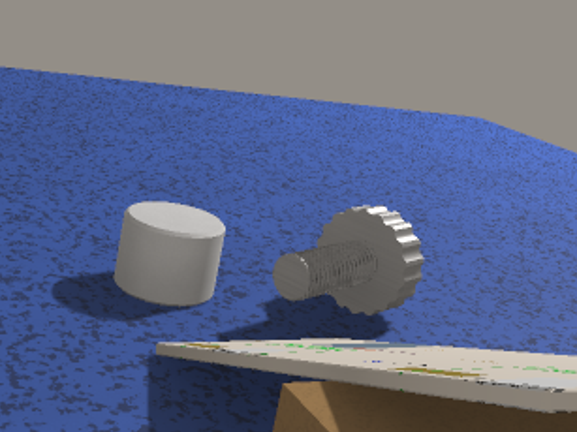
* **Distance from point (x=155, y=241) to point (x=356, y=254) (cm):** 8.7 cm
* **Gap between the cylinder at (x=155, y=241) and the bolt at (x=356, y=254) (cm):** 2.6 cm
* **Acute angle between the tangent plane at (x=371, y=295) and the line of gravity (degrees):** 0 degrees
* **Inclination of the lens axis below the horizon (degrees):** 16 degrees
